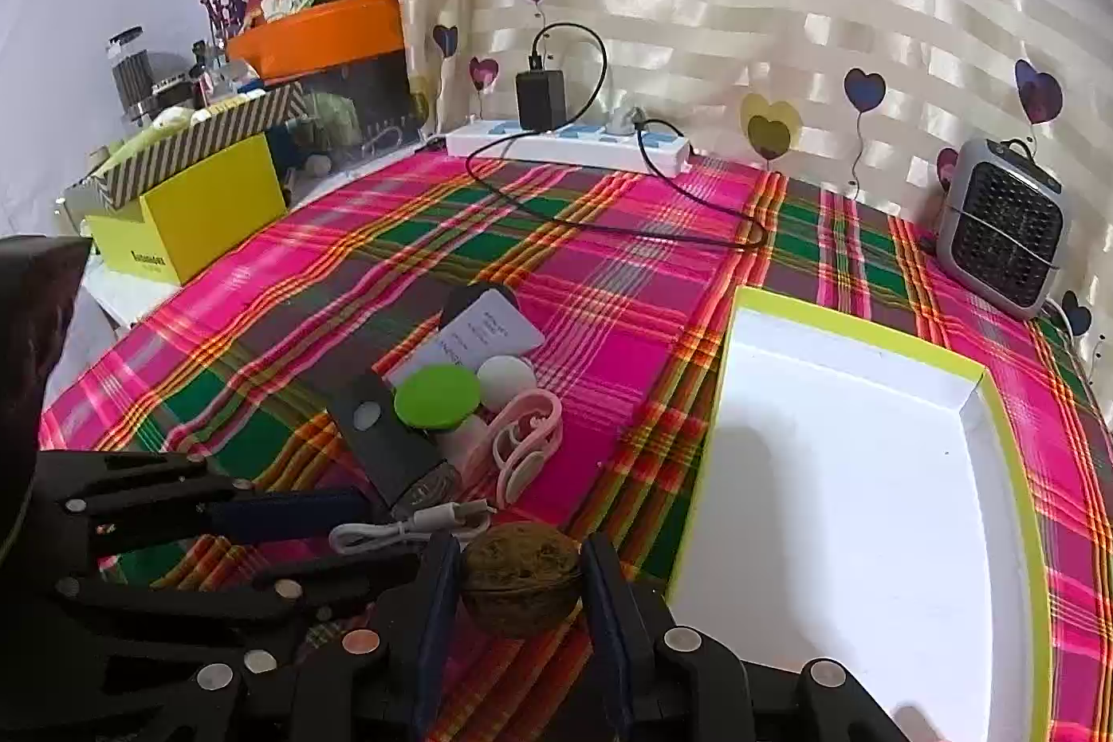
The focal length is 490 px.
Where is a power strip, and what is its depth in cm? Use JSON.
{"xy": [567, 142], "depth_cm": 42.0}
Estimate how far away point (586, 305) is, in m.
0.261
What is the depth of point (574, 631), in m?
0.146
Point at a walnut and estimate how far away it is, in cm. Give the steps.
Location: (521, 578)
Edges: (518, 521), (523, 638)
Apparent span = √((523 − 518)² + (638 − 521)²) = 117 px
True span ≈ 2.8 cm
Distance from the camera = focal length × true span / apparent span = 490 × 2.8 / 117 = 11.7 cm
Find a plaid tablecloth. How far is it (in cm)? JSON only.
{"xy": [375, 265], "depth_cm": 31.6}
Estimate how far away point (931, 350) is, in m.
0.174
